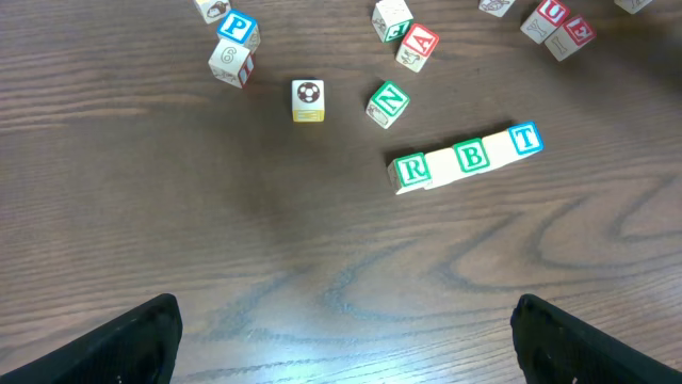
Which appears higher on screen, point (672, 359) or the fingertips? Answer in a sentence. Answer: The fingertips are higher in the camera image.
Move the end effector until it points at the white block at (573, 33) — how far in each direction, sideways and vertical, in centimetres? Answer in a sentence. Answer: The alignment correction needed for the white block at (573, 33) in the gripper's frame is 24.6 centimetres to the right and 6.3 centimetres up.
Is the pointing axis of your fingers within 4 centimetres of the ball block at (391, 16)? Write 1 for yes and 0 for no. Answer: 0
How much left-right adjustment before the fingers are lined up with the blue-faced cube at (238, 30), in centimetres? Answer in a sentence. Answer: The off-center distance of the blue-faced cube at (238, 30) from the gripper centerline is 10.1 centimetres to the left.
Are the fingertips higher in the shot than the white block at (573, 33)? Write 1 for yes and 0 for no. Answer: 0.
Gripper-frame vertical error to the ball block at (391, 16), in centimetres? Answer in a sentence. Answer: For the arm to point straight at the ball block at (391, 16), its up/down shift in the end effector's frame is 7.8 centimetres up.
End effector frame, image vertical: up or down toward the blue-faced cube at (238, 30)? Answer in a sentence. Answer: Aiming the end effector at the blue-faced cube at (238, 30) requires, in the camera image, a move up.
